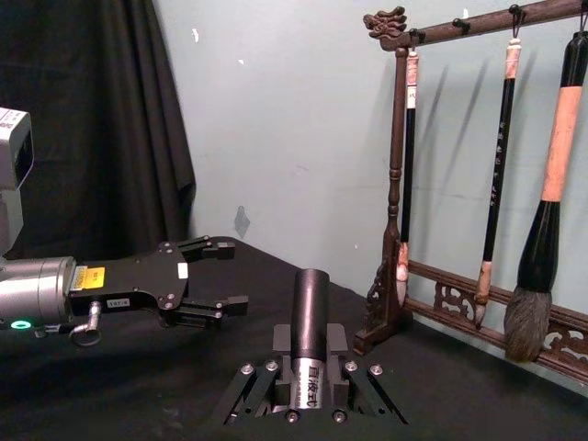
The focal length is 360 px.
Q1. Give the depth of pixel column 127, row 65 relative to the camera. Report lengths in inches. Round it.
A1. Seen from the camera, pixel column 127, row 65 lies at a depth of 33 inches.

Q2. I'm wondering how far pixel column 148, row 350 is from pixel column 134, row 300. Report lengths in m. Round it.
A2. Straight-line distance, pixel column 134, row 300 to pixel column 148, row 350: 0.16 metres.

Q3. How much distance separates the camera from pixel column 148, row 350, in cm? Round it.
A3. The distance from the camera to pixel column 148, row 350 is 43 centimetres.

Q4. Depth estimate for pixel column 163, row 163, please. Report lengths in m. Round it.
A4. Looking through the camera, pixel column 163, row 163 is about 0.91 metres away.

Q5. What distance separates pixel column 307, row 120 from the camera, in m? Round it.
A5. Pixel column 307, row 120 appears at a camera distance of 0.58 metres.

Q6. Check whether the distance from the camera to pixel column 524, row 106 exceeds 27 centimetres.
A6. Yes

